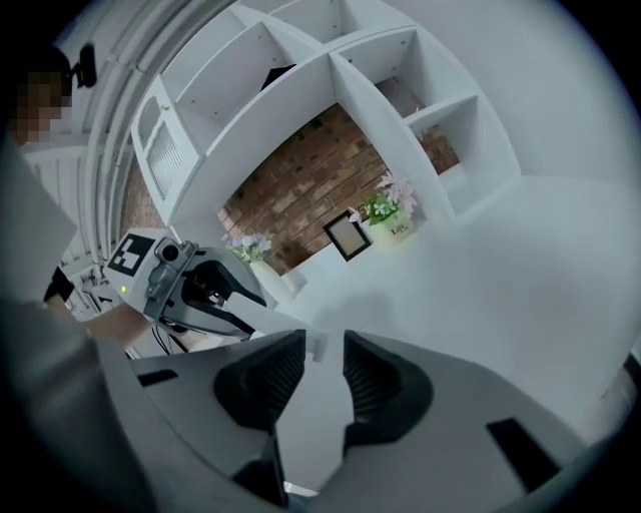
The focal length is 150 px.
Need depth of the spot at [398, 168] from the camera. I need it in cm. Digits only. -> 37.8
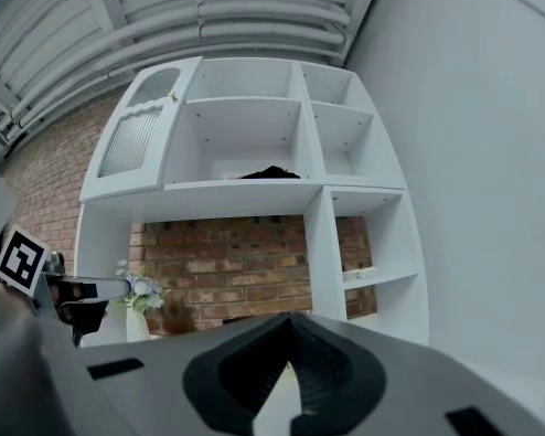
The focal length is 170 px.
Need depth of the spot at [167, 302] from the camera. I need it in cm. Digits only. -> 56.2
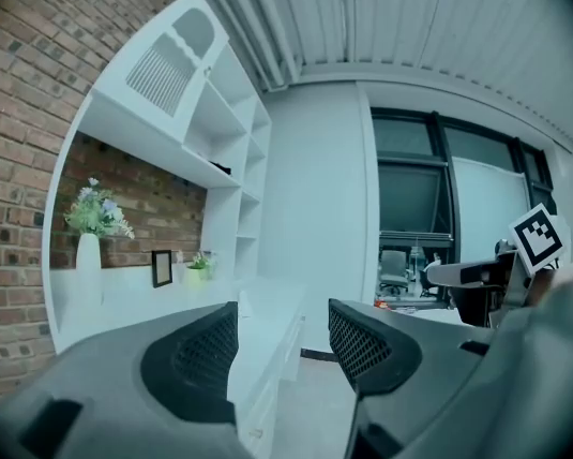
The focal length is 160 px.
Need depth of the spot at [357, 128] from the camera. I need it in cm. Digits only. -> 125.3
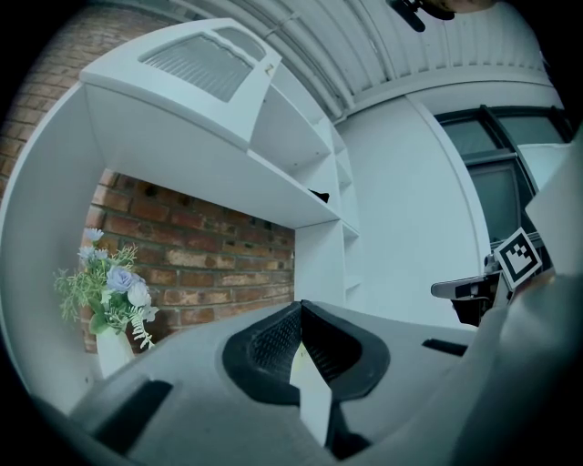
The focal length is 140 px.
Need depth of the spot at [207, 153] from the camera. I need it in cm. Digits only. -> 19.4
